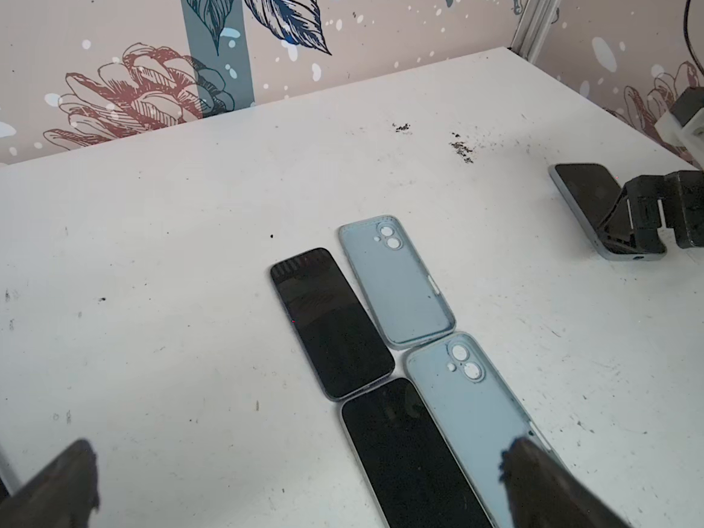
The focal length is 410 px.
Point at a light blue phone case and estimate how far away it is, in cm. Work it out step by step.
Pixel: (402, 295)
Edge pixels: (367, 219), (425, 342)
Size in the image = sqrt((425 - 367)^2 + (342 - 219)^2) = 136 px
True size: about 15.0 cm
Distance = focal length * true size / size in the image = 410 * 15.0 / 136 = 45.2 cm
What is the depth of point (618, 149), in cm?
59.5
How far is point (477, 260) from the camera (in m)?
0.46
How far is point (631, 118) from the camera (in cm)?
68.9
